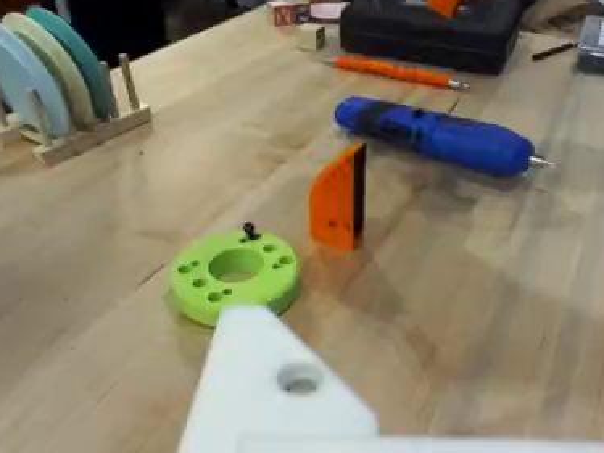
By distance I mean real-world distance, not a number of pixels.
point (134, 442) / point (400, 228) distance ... 25.7 centimetres
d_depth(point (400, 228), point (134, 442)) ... 15.2 centimetres
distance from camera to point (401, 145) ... 58.1 centimetres
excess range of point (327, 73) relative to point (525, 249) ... 31.8 centimetres
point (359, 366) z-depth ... 36.4 centimetres
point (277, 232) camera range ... 48.3 centimetres
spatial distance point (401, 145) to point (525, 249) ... 18.0 centimetres
